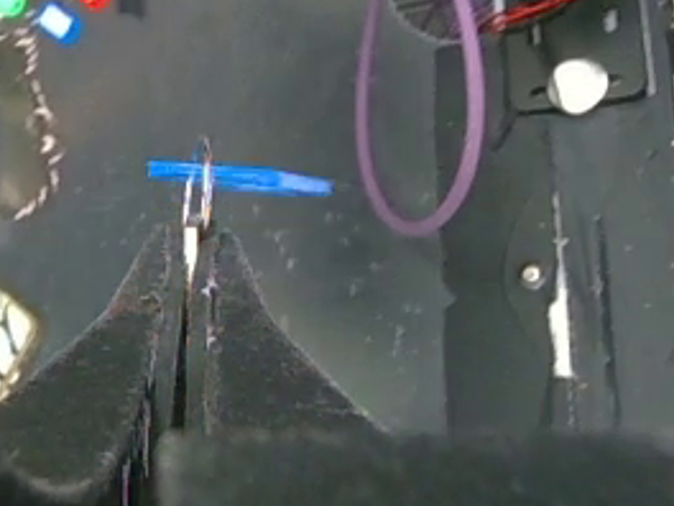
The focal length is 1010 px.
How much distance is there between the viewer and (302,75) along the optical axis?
607 millimetres

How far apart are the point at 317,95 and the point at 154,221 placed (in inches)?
5.26

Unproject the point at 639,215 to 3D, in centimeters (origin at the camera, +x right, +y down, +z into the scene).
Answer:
(14.5, -1.9, 50.2)

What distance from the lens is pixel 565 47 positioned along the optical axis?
531 millimetres

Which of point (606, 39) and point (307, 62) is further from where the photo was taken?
point (307, 62)

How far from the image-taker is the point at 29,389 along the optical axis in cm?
9.0

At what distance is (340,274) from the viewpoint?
568 mm

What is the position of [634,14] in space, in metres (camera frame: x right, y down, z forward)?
(0.151, -0.122, 0.517)

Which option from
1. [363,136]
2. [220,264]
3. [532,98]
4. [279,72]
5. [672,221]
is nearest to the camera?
[220,264]

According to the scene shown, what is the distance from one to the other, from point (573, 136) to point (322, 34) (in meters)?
0.17

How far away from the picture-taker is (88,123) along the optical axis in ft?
2.23

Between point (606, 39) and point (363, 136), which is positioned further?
point (363, 136)

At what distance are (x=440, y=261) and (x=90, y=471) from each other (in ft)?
1.57

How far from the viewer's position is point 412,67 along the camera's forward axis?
0.57 metres

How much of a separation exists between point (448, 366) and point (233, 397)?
0.45 m

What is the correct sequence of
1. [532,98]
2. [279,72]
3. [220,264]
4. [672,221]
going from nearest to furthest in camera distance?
1. [220,264]
2. [672,221]
3. [532,98]
4. [279,72]

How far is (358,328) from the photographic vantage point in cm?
55.6

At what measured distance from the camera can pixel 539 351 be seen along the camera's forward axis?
51.0cm

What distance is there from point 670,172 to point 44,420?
1.508 ft

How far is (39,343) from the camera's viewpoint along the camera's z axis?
0.66 m

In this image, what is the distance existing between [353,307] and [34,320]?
9.01 inches

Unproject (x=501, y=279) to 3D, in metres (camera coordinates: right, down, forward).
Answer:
(0.082, 0.012, 0.526)

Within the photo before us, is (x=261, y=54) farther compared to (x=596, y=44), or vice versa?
(x=261, y=54)
